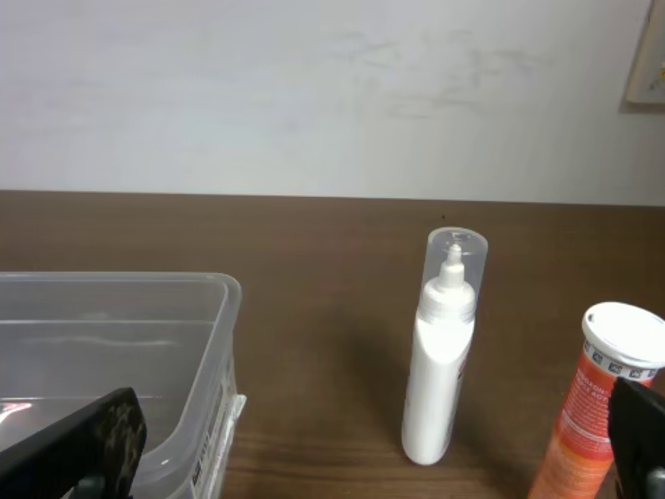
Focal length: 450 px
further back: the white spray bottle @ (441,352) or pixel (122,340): pixel (122,340)
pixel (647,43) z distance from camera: 49 centimeters
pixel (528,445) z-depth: 28 centimeters
